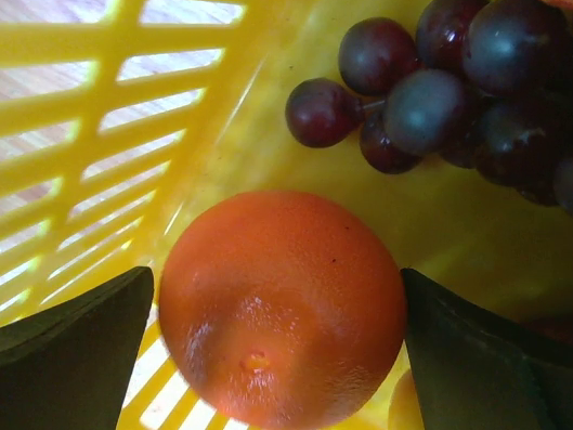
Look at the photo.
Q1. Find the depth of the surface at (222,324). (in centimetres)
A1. 11.1 cm.

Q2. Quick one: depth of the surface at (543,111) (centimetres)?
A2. 8.8 cm.

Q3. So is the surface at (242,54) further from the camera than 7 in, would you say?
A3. No.

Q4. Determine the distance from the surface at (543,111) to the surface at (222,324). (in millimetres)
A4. 90 mm.

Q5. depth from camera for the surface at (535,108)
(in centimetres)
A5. 8.8 cm.

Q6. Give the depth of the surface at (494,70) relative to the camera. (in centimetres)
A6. 8.6 cm.

